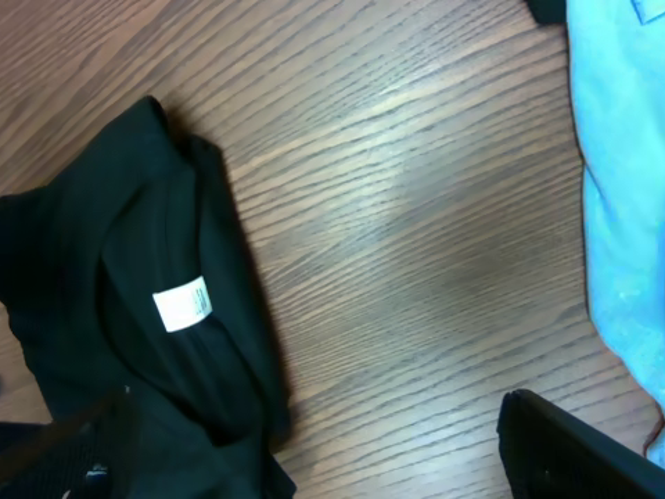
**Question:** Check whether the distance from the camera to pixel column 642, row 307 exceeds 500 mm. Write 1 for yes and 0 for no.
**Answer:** 0

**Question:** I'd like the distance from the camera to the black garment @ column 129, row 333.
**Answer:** about 307 mm

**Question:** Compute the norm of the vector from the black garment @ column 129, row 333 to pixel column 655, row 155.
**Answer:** about 339 mm

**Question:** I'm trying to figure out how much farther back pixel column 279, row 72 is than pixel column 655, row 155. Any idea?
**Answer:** about 41 mm

